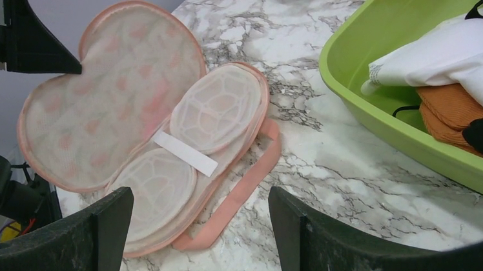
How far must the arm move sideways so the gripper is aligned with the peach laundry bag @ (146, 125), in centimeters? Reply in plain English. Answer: In the left-right direction, the peach laundry bag @ (146, 125) is displaced from the claw by 9.9 cm to the left.
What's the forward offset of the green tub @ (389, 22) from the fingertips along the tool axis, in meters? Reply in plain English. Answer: Depth-wise, along the approach, the green tub @ (389, 22) lies in front of the fingers by 0.236 m.
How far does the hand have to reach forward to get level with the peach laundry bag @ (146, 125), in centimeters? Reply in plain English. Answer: Projected onto the approach axis, the distance from the fingertips to the peach laundry bag @ (146, 125) comes to 25.7 cm.
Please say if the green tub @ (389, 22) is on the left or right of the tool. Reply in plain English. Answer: To reach the green tub @ (389, 22), the hand has to go right.
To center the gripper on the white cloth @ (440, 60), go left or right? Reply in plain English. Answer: The side of the gripper that the white cloth @ (440, 60) is on is the right.
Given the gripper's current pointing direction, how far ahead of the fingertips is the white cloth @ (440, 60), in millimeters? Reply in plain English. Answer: The along-axis distance from the fingertips to the white cloth @ (440, 60) works out to 114 mm.
